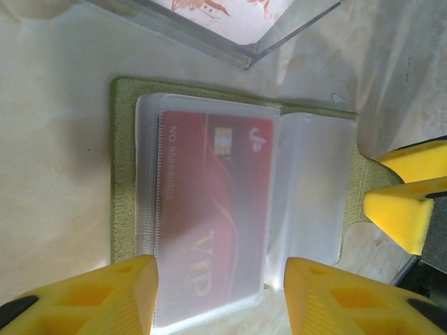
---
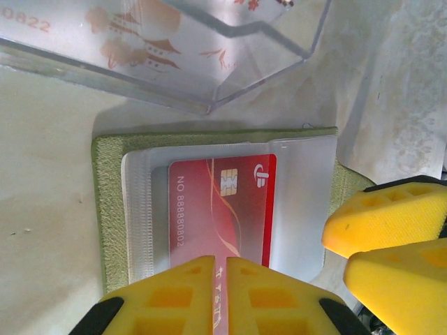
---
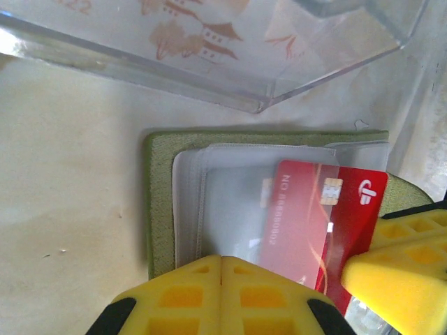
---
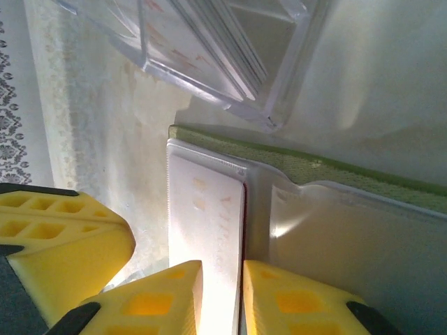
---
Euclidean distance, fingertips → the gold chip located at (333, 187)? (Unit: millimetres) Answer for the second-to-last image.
around 53 millimeters
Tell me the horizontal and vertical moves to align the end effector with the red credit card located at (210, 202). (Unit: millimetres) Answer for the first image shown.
left 4 millimeters / up 11 millimeters
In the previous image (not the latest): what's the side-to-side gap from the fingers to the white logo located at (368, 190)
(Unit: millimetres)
right 59 millimeters
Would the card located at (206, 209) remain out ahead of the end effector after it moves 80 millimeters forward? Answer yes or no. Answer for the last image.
no
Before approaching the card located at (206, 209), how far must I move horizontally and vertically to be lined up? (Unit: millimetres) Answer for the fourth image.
left 8 millimeters / up 3 millimeters
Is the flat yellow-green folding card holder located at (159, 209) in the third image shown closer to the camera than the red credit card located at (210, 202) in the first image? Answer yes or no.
yes
